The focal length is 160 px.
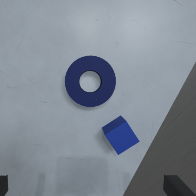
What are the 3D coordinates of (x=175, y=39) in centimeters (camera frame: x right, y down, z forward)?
(11.4, -8.7, 24.0)

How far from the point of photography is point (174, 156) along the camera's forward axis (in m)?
0.261

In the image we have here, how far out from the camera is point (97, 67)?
0.216m

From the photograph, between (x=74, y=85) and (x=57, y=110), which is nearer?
(x=74, y=85)

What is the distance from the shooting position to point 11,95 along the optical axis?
229 mm

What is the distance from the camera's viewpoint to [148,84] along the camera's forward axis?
24.4 cm

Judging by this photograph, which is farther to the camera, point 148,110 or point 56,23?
point 148,110

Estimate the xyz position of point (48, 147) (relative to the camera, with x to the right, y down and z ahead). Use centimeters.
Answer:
(-7.8, 7.8, 24.2)

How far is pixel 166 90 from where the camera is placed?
0.247 m

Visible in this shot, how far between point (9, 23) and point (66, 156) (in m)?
0.216

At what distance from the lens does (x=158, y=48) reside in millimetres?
239

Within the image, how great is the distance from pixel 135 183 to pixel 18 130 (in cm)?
20.6

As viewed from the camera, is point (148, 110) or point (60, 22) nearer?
point (60, 22)

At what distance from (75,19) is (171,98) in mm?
187

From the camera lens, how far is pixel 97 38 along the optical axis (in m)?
0.230

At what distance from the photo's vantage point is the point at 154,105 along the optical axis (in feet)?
0.815
